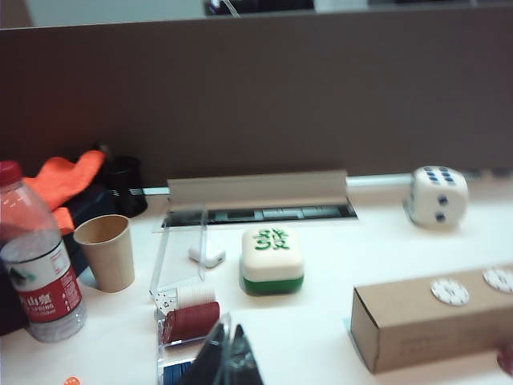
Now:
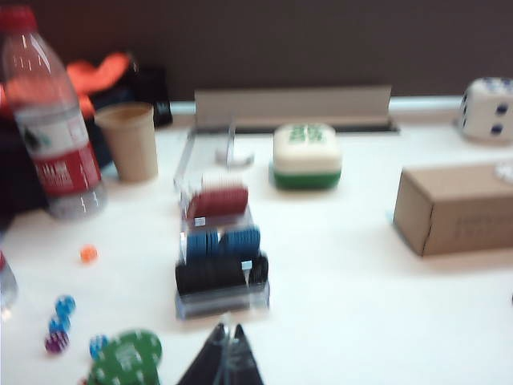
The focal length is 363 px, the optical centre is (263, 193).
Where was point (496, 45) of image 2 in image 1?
[437, 133]
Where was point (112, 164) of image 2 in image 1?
[89, 270]
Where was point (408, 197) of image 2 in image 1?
[360, 314]
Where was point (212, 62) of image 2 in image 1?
[184, 152]
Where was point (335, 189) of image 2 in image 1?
[299, 292]
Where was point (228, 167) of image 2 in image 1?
[200, 267]
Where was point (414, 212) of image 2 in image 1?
[365, 331]
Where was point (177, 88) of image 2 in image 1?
[150, 174]
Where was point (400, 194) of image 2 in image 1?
[354, 308]
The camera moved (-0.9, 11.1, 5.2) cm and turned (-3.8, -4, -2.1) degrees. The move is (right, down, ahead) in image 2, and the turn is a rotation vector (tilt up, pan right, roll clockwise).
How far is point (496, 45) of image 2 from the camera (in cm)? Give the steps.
Same point in image 1: (437, 133)
Lens distortion: small
With the camera's turn undone = (437, 133) rotated by (3.8, 4, 2.1) degrees = (475, 112)
Parallax in y = 112 − 45 = 67 px
Pixels from centre = 112 − 193 = -81 px
Depth = (focal length × move down − pixels from centre × move ahead) / parallax = (363 × 11.1 − (-81) × 5.2) / 67 = (4029.3 − (-421.2)) / 67 = 4450.5 / 67 = 66.4 cm
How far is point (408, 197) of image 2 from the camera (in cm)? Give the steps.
Same point in image 1: (360, 314)
Lens distortion: small
With the camera's turn undone = (360, 314) rotated by (3.8, 4, 2.1) degrees = (381, 294)
Parallax in y = 294 − 197 = 97 px
Pixels from centre = 294 − 193 = 101 px
Depth = (focal length × move down − pixels from centre × move ahead) / parallax = (363 × 11.1 − 101 × 5.2) / 97 = (4029.3 − 525.2) / 97 = 3504.1 / 97 = 36.1 cm
